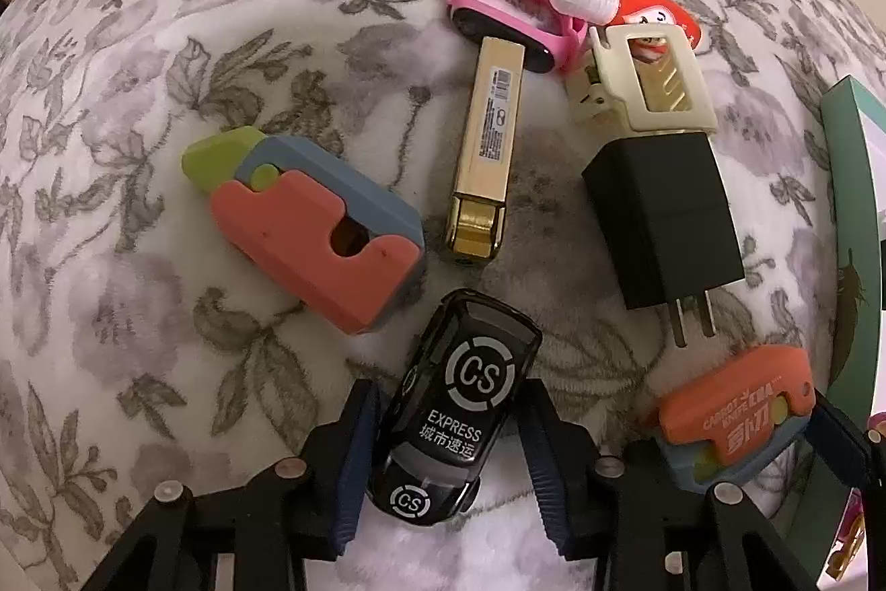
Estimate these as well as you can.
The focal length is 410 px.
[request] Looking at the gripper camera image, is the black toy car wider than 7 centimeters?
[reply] no
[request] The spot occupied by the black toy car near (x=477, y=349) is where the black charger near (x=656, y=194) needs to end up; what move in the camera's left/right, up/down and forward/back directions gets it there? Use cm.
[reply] left 5.4 centimeters, down 4.3 centimeters and back 0.4 centimeters
